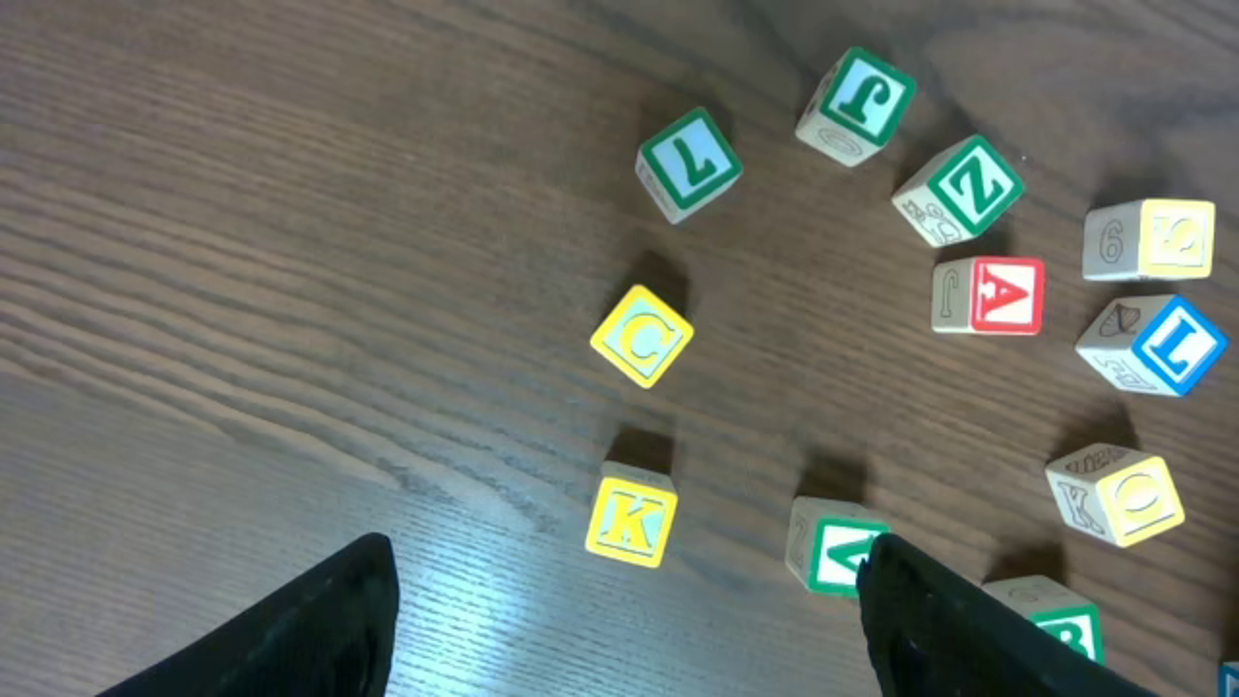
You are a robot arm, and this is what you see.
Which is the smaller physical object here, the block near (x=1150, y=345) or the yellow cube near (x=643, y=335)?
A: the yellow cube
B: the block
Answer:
A
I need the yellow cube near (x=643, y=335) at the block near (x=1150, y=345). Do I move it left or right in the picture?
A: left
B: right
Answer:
B
